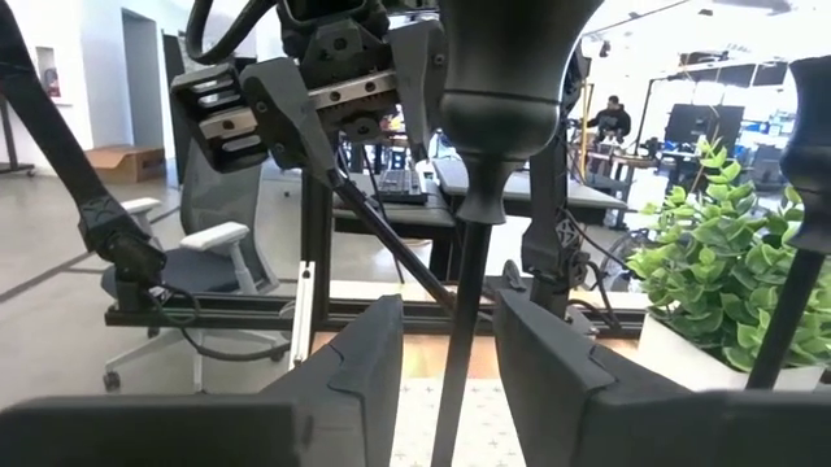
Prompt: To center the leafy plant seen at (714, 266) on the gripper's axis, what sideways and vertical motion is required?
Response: You'd move 15.2 centimeters to the right and 3.8 centimeters down.

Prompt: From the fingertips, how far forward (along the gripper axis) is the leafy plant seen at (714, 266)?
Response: That'd be 10.9 centimeters.

